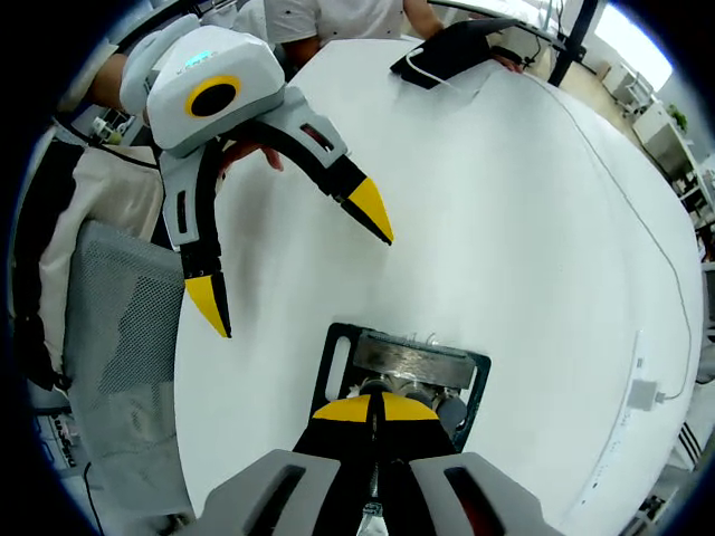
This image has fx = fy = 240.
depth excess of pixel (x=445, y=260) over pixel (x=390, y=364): 52 mm
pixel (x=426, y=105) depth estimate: 227 mm
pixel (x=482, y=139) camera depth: 213 mm
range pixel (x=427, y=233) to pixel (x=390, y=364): 116 mm
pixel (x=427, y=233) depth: 199 mm
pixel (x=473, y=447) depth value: 164 mm
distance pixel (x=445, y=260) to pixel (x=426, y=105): 203 mm
